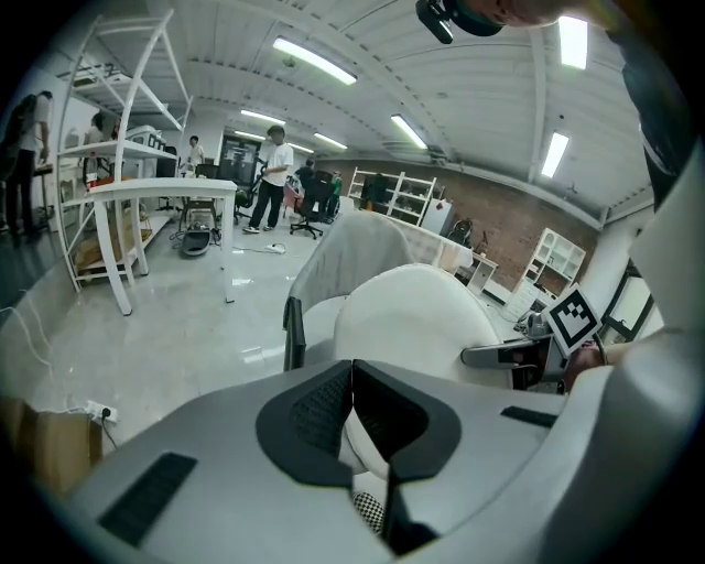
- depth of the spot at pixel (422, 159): 12.5 ft
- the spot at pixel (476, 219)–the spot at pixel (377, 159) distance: 12.0 ft
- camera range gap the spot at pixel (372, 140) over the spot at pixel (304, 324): 9.9 ft
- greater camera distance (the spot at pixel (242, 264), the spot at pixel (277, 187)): The spot at pixel (277, 187)
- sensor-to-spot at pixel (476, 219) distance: 10.9 ft
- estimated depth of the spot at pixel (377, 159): 15.9 ft
